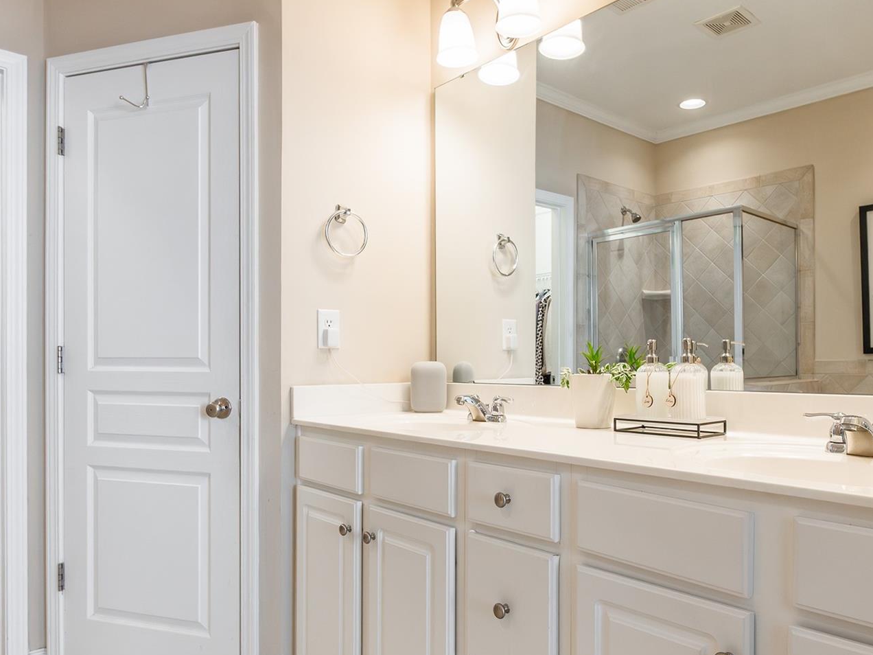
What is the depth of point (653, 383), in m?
1.49
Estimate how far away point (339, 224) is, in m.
1.97
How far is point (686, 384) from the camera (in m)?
1.43
